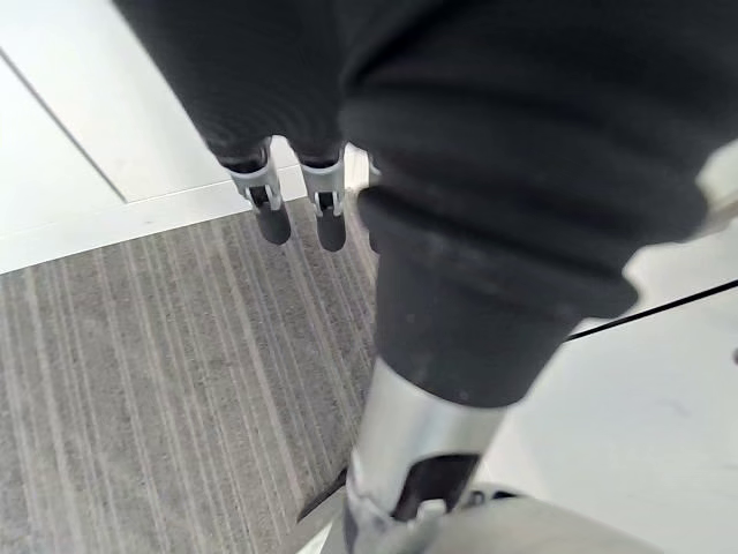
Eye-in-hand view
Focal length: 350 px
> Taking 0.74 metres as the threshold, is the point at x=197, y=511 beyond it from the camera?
No.
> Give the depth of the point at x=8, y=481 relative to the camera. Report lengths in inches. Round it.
19 inches.
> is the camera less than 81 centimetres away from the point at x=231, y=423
Yes.
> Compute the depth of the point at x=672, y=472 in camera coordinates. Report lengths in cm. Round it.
22 centimetres.
